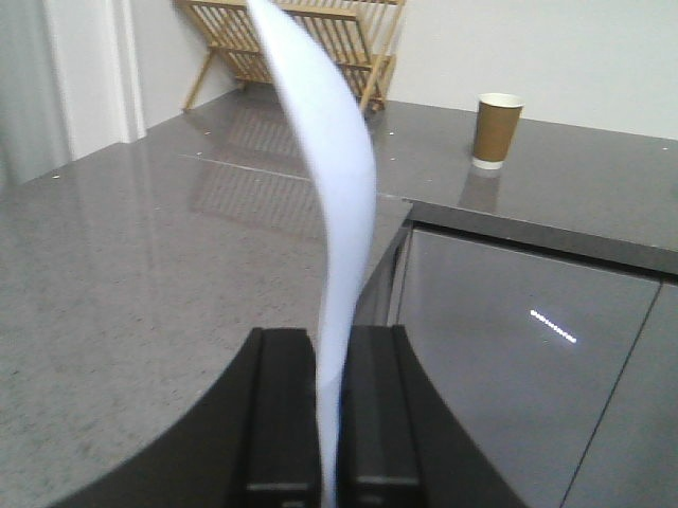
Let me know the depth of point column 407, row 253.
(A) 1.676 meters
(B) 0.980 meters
B
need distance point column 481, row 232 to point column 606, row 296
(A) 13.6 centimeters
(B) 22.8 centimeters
B
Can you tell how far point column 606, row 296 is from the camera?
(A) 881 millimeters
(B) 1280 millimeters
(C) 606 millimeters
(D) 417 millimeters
A
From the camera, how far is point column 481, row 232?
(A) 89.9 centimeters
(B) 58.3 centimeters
A
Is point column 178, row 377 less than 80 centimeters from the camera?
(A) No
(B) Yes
B
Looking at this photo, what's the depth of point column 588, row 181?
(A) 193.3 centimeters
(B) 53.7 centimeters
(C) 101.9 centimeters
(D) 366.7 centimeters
C
